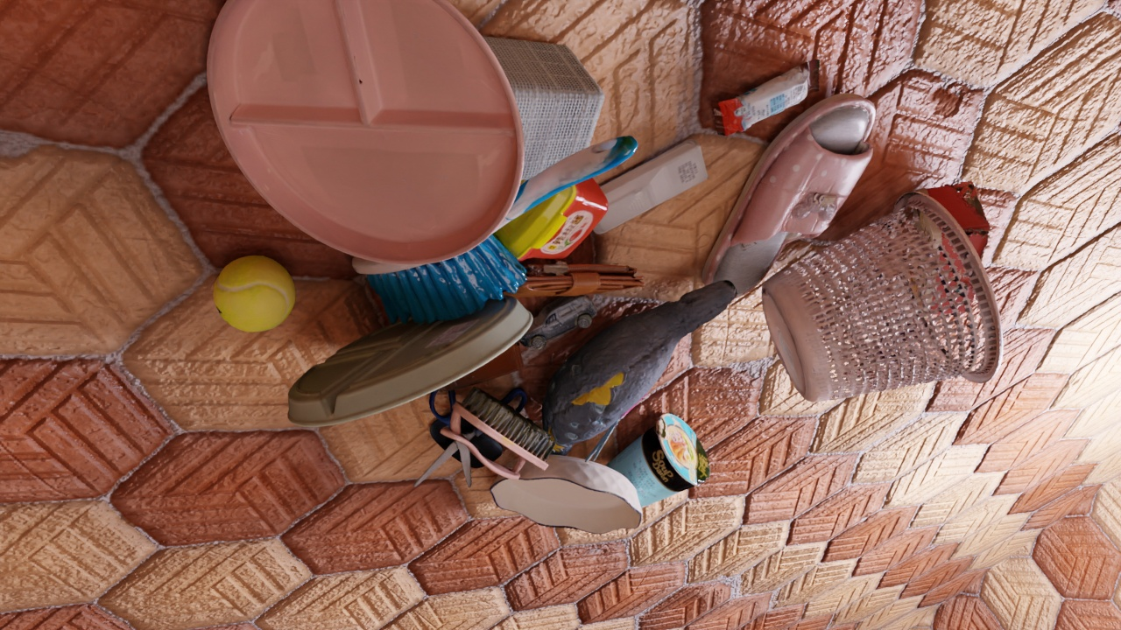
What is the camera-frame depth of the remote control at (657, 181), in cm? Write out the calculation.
Opposite edges: (594, 229), (706, 170)
Real span parallel to the image plane: about 12.3 cm
Apparent span = sqrt((706 - 594)^2 + (229 - 170)^2) = 127 px
Focal length: about 800 px
Depth = focal length * real span / apparent span = 800 * 12.3 / 127 = 77.5 cm
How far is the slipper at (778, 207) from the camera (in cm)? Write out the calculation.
Opposite edges: (861, 96), (737, 294)
Real span parallel to the image plane: about 24.7 cm
Apparent span = sqrt((861 - 737)^2 + (294 - 96)^2) = 234 px
Depth = focal length * real span / apparent span = 800 * 24.7 / 234 = 84.4 cm
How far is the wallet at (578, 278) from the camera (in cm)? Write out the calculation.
Opposite edges: (523, 285), (643, 284)
Real span parallel to the image plane: about 11.8 cm
Apparent span = sqrt((643 - 523)^2 + (285 - 284)^2) = 120 px
Depth = focal length * real span / apparent span = 800 * 11.8 / 120 = 78.7 cm
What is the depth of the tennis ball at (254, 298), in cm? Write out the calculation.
Opposite edges: (212, 293), (295, 293)
Real span parallel to the image plane: about 7.0 cm
Apparent span = 295 - 212 = 83 px
Depth = focal length * real span / apparent span = 800 * 7.0 / 83 = 67.5 cm
